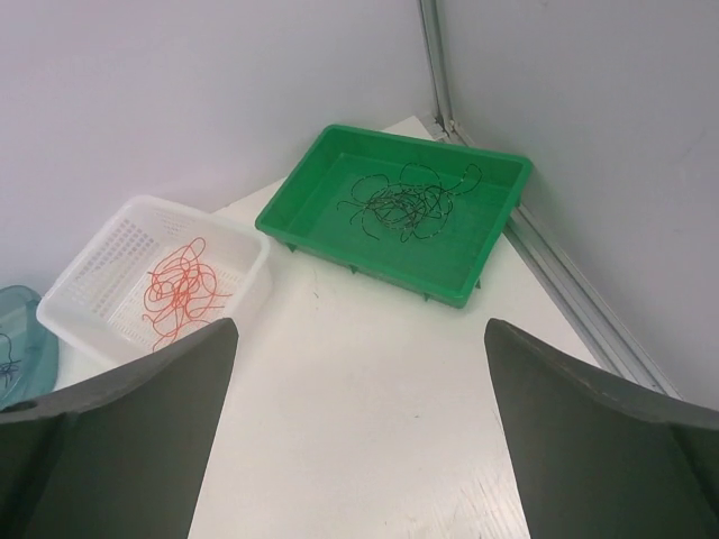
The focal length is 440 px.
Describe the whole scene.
Two dark gripper fingers frame a white tabletop set against pale walls, with a metal frame running along the corner and right side. A green tray holding dark tangled wires sits toward the back, and a white basket with red-orange cords is to its left. Part of a bluish, see-through container with some dark strands shows at the left edge.
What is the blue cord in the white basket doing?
The cord in the white basket is red-orange, not blue, and it is lying in a loose tangle.
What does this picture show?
It shows a white table in a corner with a few plastic containers on it that hold tangled cables or cords, seen from between two dark gripper fingers.
Give me the depth of the green tray at (372,264).
61.2 cm
What is the true 3D distance from the spot at (223,422) to the green tray at (372,264)?
30.8 cm
